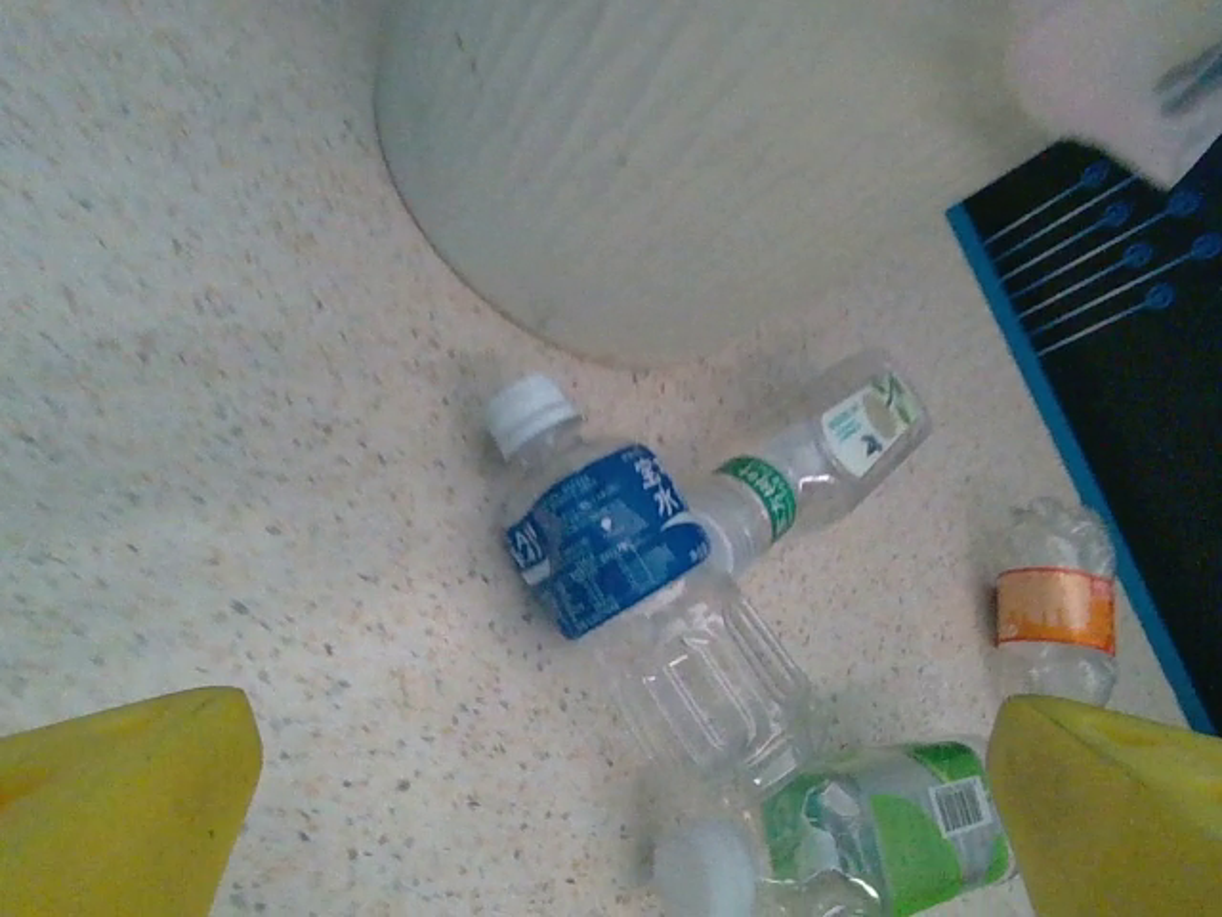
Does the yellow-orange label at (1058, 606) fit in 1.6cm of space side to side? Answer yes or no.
no

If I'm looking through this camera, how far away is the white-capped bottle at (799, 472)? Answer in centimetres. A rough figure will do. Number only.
31

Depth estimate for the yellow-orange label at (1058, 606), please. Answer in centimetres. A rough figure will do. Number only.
40

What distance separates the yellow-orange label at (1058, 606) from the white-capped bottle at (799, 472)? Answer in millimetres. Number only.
201

